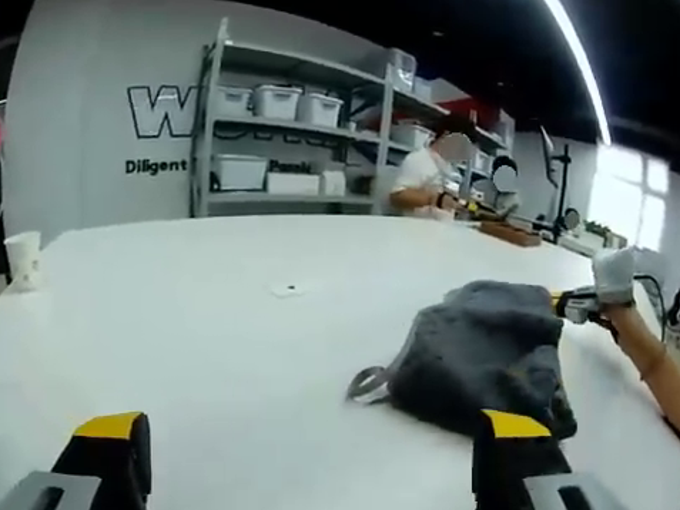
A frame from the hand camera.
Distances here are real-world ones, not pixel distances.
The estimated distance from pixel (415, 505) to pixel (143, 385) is 0.7 ft.
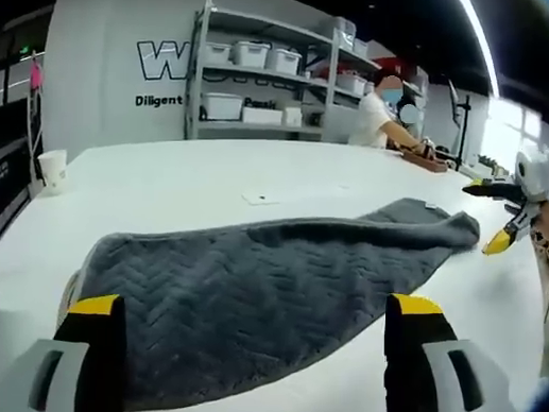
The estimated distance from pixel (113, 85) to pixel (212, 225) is 7.9 ft.
